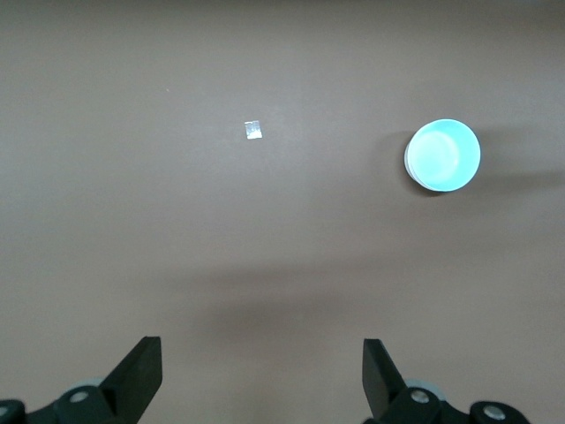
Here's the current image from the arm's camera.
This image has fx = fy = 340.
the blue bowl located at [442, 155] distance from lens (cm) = 61
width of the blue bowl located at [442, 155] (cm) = 13
